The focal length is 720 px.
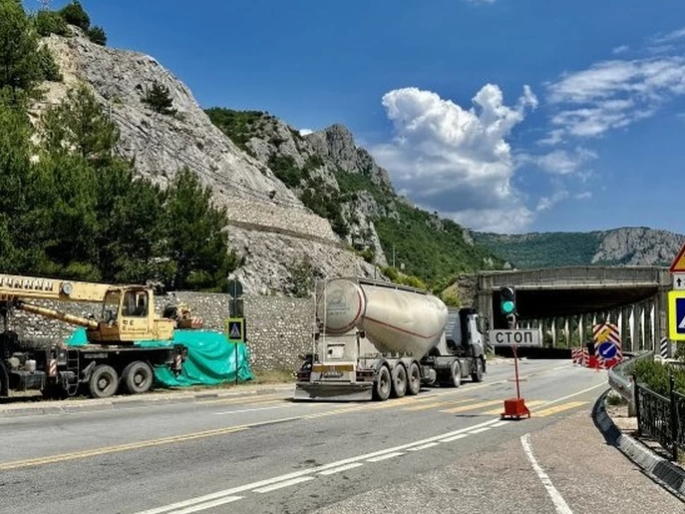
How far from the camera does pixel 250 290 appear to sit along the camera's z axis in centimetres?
5773

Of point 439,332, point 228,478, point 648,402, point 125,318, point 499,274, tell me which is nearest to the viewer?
point 228,478

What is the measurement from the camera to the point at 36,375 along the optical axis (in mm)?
19949

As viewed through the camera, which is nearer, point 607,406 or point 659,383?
point 659,383

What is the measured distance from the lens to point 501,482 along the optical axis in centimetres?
924

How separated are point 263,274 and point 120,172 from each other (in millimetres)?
28568

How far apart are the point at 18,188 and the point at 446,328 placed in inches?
730

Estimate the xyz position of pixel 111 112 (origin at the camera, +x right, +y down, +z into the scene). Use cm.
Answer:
(-2140, -1337, 6599)

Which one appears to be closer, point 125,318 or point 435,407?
point 435,407

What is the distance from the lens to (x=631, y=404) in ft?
52.8

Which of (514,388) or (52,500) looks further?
(514,388)

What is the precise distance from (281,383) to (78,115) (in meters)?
26.3

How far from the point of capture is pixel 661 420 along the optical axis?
1153 cm

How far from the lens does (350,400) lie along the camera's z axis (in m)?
22.3

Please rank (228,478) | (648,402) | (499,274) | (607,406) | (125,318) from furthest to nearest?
(499,274) → (125,318) → (607,406) → (648,402) → (228,478)

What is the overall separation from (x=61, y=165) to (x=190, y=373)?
12456 mm

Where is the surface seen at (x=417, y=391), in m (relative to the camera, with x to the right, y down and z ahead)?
(2.49, 4.51, 24.28)

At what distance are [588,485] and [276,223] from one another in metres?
64.2

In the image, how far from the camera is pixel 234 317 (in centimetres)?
2727

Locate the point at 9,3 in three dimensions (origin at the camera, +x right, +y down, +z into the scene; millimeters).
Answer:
(-33935, -25813, 72374)

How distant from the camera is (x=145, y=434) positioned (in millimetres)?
13016

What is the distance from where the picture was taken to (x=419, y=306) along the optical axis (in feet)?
85.0

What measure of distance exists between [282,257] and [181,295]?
121 feet
